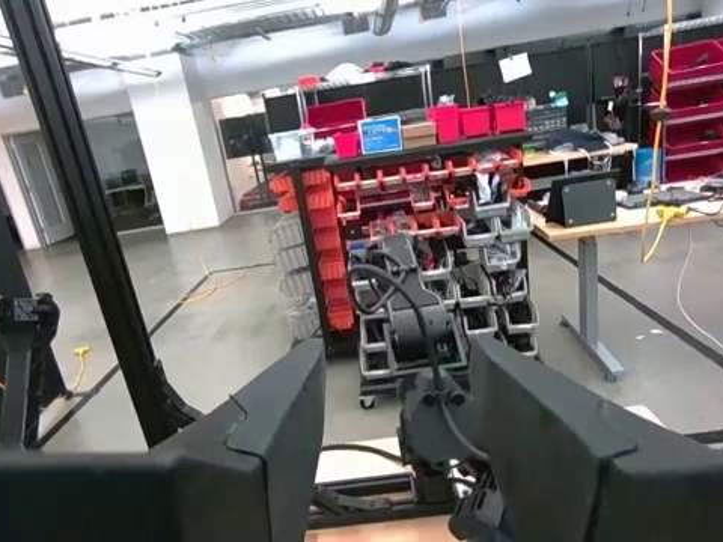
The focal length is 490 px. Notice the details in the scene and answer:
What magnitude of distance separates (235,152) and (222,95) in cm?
64.8

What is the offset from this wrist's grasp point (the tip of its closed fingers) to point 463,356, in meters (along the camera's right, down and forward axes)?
(0.097, 0.068, 0.394)

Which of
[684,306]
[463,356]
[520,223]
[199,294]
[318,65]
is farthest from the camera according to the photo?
[318,65]

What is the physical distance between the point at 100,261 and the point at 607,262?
150.42 inches

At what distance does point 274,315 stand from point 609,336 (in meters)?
2.25

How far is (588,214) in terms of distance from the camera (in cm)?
218.0

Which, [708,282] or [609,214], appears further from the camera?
[708,282]

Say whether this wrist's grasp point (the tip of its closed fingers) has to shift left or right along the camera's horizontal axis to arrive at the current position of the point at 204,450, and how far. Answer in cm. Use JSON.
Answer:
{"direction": "left", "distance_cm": 2.7}

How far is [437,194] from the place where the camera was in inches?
87.07

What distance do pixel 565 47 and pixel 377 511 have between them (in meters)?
4.81

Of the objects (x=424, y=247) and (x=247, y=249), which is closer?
(x=424, y=247)

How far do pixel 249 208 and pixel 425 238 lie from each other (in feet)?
13.68

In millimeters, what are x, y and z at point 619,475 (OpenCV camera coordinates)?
(30, 24, 57)

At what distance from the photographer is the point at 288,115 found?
4.35 meters

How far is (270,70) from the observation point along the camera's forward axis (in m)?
5.40

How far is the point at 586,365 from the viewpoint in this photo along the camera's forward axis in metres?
2.49

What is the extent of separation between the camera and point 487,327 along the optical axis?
232.7 cm

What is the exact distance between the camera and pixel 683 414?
6.652ft

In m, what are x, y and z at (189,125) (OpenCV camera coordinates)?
(-2.012, -1.695, 5.614)

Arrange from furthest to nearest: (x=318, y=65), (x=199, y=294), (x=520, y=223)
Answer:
(x=318, y=65), (x=199, y=294), (x=520, y=223)

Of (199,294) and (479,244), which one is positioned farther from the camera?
(199,294)

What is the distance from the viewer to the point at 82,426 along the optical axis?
2.57 metres

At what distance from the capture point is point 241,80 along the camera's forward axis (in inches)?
214.32

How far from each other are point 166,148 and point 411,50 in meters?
3.01

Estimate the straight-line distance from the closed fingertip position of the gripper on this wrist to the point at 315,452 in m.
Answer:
0.03

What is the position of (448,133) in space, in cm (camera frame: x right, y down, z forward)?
(37.6, -60.0, 213.1)

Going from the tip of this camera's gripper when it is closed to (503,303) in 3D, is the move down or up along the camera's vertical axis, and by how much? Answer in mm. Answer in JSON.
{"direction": "down", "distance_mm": 130}
